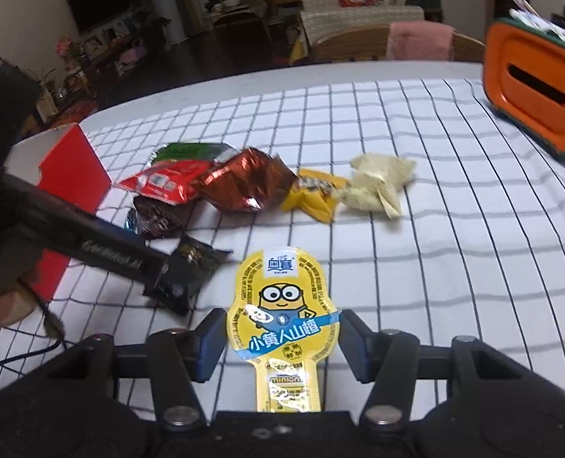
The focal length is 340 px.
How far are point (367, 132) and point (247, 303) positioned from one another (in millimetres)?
333

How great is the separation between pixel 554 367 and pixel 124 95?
357.8cm

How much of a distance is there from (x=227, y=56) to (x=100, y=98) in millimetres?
1287

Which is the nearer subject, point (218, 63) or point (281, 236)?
point (281, 236)

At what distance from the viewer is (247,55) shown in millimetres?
2963

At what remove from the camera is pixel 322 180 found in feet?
1.091

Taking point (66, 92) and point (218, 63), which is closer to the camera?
point (66, 92)

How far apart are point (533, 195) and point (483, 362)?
314 mm

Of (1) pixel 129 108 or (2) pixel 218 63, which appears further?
(2) pixel 218 63

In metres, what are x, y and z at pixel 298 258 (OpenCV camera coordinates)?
(0.008, 0.014, 0.165)

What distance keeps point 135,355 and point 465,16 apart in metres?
2.291

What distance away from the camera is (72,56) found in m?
2.532

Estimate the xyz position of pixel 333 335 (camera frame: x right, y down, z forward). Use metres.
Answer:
(0.021, 0.044, 0.136)

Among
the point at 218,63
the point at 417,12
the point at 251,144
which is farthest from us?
the point at 218,63

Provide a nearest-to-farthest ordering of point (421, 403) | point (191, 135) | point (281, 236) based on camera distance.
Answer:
point (421, 403) → point (281, 236) → point (191, 135)

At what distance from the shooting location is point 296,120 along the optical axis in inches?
18.39

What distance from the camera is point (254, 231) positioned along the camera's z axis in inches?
12.96

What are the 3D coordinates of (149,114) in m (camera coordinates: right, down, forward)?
(-0.254, -0.221, 0.602)

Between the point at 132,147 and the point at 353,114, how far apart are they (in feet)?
1.145

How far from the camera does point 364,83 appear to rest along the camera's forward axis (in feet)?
1.714

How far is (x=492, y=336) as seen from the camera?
21.1cm

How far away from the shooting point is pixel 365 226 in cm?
30.9

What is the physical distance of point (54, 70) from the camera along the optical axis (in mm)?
2350
